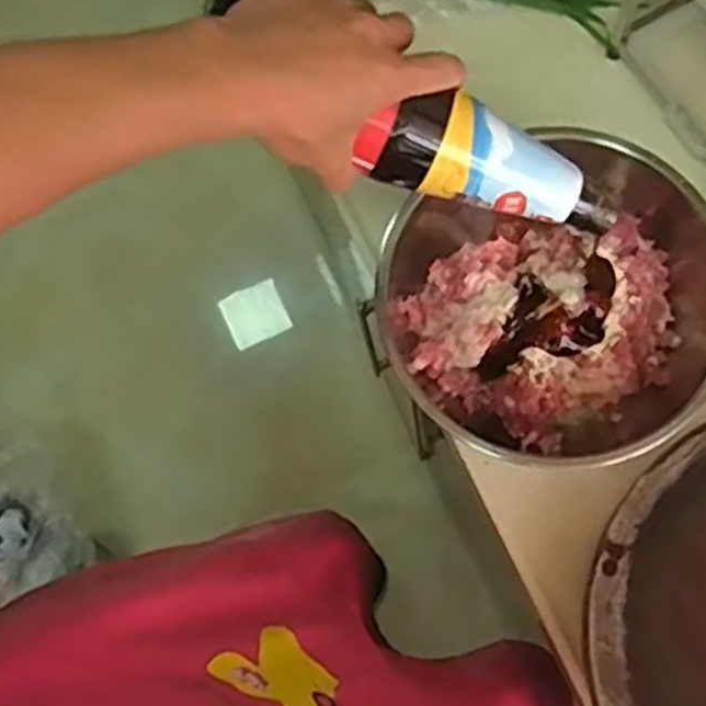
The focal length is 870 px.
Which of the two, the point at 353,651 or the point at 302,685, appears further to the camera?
the point at 353,651

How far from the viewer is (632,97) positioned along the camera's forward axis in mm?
777

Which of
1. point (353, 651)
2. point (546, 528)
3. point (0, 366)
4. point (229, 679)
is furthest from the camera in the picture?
point (0, 366)

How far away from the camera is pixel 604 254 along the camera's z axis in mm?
648

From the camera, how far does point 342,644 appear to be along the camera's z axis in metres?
0.498

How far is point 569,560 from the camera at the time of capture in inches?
25.54

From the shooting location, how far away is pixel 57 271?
1.728 metres

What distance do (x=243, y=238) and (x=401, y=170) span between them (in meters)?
1.184

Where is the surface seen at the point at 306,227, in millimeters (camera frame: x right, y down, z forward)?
(-83, -231, 1667)

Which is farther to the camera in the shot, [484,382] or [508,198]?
[484,382]

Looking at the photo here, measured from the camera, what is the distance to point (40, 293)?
5.629 ft

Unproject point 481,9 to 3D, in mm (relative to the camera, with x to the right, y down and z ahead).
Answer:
(117, -305, 798)

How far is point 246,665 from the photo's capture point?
38.7 centimetres

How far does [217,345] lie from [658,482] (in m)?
1.139

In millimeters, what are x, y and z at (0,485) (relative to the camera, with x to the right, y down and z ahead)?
(-507, 195, 1303)

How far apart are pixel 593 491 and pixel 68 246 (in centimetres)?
134.2

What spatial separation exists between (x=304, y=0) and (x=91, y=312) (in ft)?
4.368

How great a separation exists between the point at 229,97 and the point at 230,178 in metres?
1.314

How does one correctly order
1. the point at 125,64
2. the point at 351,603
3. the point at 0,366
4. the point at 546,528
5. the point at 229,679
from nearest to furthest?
the point at 229,679 → the point at 125,64 → the point at 351,603 → the point at 546,528 → the point at 0,366

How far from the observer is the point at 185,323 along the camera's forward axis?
167.8cm

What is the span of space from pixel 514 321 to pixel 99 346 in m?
1.187

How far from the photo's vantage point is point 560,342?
0.638m
